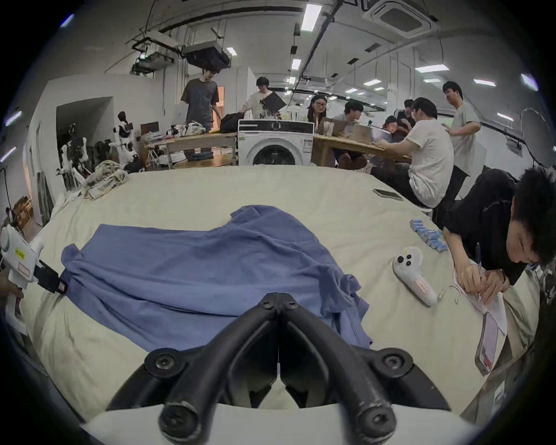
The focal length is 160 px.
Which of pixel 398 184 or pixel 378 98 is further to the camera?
pixel 378 98

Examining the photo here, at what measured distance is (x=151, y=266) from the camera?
0.240 meters

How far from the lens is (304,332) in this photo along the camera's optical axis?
68 mm

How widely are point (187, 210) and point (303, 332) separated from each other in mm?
455

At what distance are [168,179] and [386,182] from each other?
1398 millimetres

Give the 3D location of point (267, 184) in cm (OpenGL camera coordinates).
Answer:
(-3.9, 14.6, -61.6)

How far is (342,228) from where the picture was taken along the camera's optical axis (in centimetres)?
39.1

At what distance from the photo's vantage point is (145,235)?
0.308 m

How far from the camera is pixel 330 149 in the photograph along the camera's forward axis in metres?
1.278

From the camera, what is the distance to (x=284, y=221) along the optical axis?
0.334m

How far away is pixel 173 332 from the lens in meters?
0.157

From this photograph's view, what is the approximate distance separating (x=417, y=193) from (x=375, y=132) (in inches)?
33.52

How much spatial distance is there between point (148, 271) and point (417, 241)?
0.659m

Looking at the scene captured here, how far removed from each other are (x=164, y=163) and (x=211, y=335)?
4.109m

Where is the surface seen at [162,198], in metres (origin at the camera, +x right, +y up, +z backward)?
(-0.412, 0.086, -0.492)

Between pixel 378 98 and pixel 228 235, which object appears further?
pixel 378 98

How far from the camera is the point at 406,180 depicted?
885 mm

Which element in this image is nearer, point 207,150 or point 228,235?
point 228,235

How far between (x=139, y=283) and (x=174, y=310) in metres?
0.094

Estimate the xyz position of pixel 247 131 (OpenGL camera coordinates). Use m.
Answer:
(-0.235, 0.692, -1.117)

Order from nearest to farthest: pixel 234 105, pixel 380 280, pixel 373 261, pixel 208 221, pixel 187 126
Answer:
pixel 380 280
pixel 373 261
pixel 208 221
pixel 187 126
pixel 234 105

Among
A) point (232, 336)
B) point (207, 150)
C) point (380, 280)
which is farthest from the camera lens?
point (207, 150)

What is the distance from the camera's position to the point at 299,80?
5.464 metres
